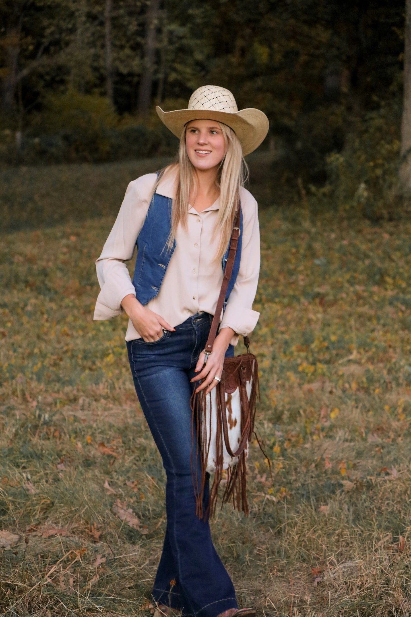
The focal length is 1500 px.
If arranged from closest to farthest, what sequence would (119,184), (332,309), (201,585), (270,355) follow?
(201,585), (270,355), (332,309), (119,184)

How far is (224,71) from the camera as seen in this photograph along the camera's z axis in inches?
1773

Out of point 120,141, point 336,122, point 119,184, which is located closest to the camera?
point 336,122

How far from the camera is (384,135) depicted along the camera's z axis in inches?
1170

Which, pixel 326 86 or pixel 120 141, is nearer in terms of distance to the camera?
pixel 326 86

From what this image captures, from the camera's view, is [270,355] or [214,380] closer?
[214,380]

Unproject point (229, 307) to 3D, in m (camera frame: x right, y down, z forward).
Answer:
(0.10, 0.00, 6.31)

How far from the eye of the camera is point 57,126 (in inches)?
2297

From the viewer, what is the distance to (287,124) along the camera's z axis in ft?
129

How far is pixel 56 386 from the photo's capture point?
1235 cm

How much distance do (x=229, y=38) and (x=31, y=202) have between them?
8.86 metres

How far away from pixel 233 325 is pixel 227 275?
24cm

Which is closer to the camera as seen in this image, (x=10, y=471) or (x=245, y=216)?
(x=245, y=216)

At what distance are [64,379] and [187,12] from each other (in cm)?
3026

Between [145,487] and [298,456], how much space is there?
1.35m

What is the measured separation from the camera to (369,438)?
10390 mm

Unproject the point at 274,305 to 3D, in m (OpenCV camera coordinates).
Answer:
(0.85, -0.04, 18.41)

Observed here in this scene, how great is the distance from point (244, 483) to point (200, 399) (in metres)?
0.69

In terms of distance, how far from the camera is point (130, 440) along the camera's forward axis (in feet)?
33.8

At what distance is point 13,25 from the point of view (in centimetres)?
3929

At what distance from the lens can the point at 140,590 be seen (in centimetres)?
696

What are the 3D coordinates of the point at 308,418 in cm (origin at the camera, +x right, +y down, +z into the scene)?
(76, 82, 1113)

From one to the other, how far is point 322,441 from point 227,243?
4.40 m
